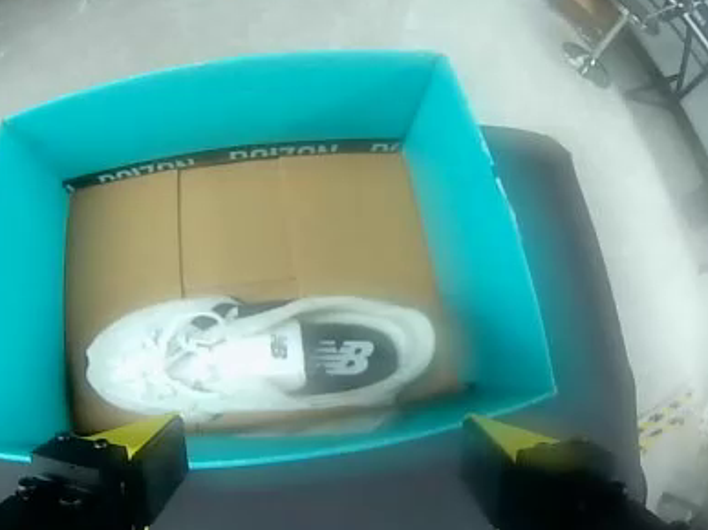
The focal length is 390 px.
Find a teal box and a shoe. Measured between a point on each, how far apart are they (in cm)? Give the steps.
Teal box: at (396, 97), depth ≈ 33.6 cm
Shoe: at (200, 359), depth ≈ 25.6 cm
Gap across the image ≈ 27.6 cm
Depth gap = 33.6 - 25.6 = 8.0 cm
Total distance = sqrt(gap across the image^2 + depth gap^2) = sqrt(27.6^2 + 8.0^2) = 28.7 cm
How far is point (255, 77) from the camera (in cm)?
28.4
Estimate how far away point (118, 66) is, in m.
1.38
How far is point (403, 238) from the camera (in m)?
0.39
